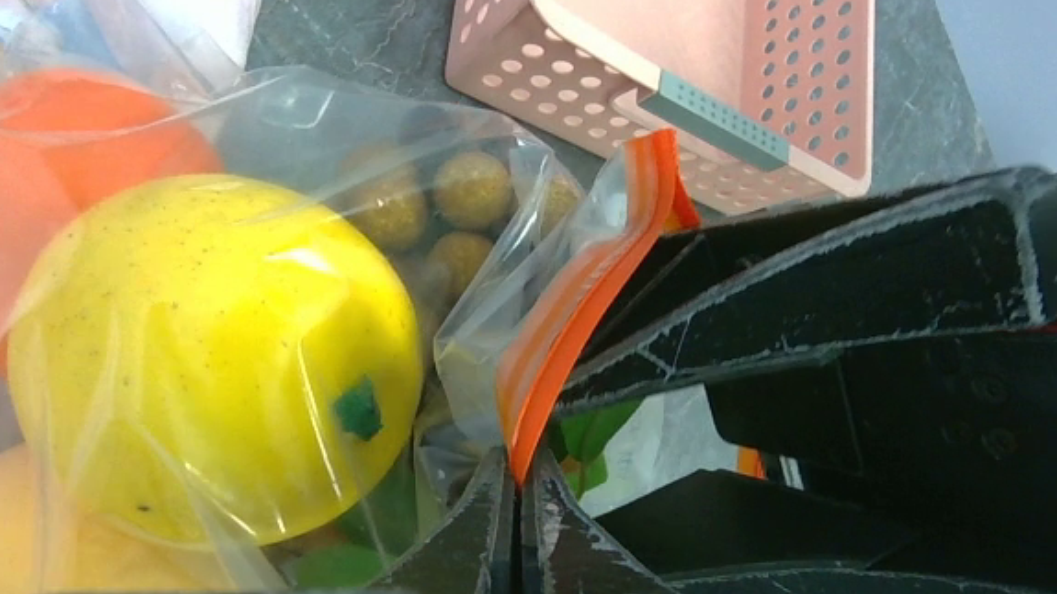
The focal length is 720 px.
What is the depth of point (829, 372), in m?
0.15
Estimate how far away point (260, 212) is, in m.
0.16
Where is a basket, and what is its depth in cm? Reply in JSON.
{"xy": [548, 43], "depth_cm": 26.8}
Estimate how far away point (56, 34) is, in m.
0.20
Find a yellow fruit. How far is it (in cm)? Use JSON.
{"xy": [214, 339], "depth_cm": 14.6}
